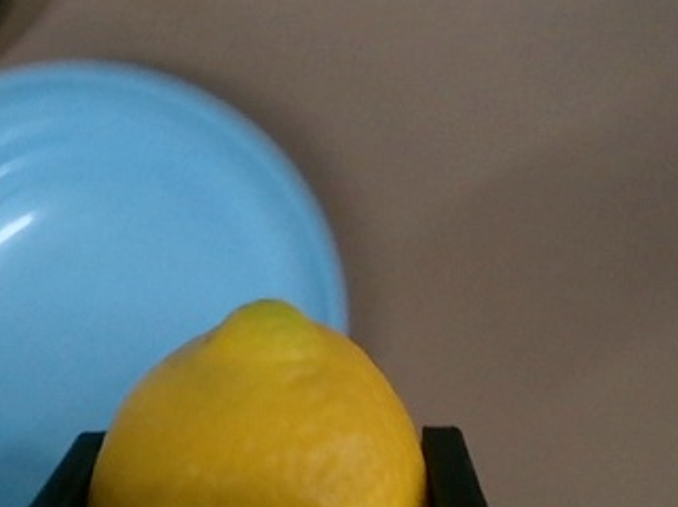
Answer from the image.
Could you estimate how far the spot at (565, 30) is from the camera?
32.1 cm, roughly.
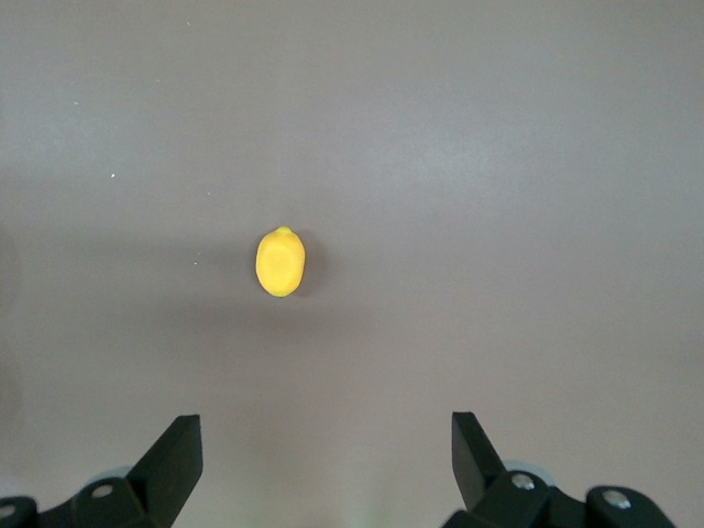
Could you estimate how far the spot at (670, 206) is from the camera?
55.8 cm, roughly.
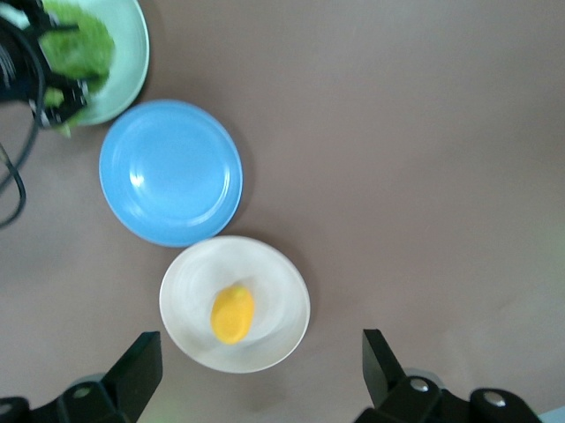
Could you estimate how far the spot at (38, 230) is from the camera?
52.8 cm, roughly.
